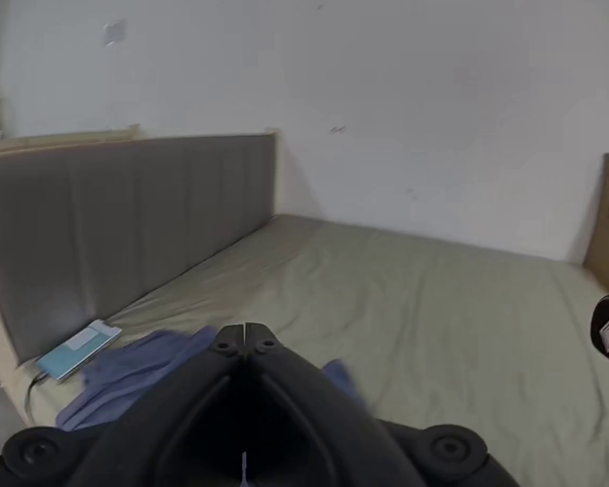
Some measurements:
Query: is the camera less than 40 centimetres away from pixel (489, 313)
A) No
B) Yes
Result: A)
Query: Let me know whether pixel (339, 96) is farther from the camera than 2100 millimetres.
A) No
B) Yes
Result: A)
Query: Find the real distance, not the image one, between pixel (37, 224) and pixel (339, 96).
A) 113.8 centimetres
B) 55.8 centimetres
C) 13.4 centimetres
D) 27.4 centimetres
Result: A)
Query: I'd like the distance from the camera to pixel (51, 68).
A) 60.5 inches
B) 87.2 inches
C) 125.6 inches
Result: A)
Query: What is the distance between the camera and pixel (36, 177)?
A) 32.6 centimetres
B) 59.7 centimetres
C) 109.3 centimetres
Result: A)
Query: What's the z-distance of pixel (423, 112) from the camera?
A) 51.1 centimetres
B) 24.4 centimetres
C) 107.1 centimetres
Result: C)
